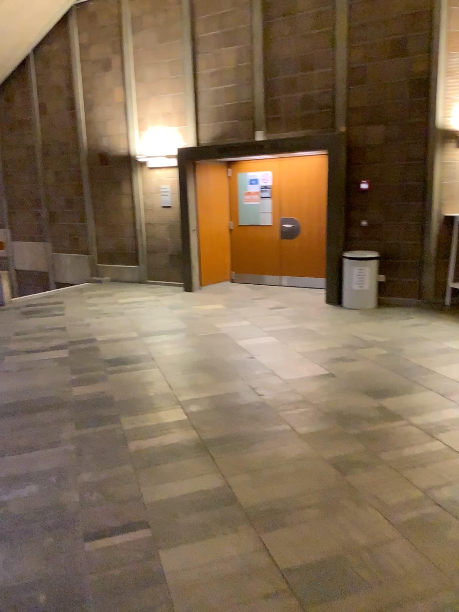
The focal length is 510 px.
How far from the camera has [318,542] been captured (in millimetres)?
2227

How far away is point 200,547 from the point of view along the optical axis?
2219 millimetres

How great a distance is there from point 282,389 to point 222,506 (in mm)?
1565

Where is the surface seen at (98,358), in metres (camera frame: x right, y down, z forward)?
(-1.23, 0.56, 4.80)

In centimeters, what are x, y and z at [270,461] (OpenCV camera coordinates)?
(24, 93, 292)

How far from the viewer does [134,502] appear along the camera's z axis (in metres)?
2.56

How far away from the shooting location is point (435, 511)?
95.6 inches

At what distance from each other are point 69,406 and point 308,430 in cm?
176

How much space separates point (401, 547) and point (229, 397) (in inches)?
73.1

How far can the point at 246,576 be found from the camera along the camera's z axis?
80.8 inches

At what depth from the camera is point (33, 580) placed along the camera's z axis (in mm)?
2062

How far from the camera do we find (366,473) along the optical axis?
2758mm

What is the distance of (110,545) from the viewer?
2252 mm

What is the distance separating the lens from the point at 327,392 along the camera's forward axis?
390 cm

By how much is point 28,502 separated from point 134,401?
4.20 ft

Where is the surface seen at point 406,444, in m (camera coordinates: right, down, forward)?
(1.07, 0.87, 3.05)

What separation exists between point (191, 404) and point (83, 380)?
3.55ft
